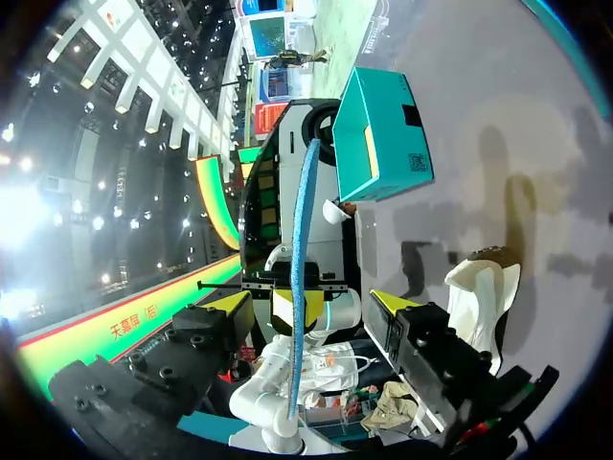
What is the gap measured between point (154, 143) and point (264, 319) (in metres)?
6.060

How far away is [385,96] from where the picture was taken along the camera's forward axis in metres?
0.382

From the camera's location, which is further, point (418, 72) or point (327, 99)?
point (327, 99)

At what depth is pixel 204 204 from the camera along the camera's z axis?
6755 millimetres

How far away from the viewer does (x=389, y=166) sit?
0.373 metres

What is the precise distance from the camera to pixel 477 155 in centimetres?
24.2

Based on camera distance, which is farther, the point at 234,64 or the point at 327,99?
the point at 234,64

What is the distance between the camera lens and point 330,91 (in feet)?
13.076

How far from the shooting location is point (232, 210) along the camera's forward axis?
6.766m

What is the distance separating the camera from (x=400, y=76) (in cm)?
39.1

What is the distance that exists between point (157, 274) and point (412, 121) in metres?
6.812

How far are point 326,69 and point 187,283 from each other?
7539 millimetres

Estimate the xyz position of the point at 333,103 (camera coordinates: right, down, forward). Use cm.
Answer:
(35.9, -186.0, 281.6)

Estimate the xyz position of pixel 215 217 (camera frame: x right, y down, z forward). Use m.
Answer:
(-3.362, -0.138, 6.659)

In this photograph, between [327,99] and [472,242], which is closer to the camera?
[472,242]

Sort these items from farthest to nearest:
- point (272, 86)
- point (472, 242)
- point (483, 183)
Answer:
point (272, 86) > point (472, 242) > point (483, 183)

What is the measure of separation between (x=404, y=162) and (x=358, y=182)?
1.198 feet

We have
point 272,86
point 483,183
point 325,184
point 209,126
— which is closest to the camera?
point 483,183

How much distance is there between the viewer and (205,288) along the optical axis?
6.448m

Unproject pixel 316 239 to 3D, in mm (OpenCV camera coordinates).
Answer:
(73, 238, 2667)

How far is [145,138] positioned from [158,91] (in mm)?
1568

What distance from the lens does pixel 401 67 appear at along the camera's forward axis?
39.2cm

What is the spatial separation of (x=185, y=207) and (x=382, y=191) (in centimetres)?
726.6
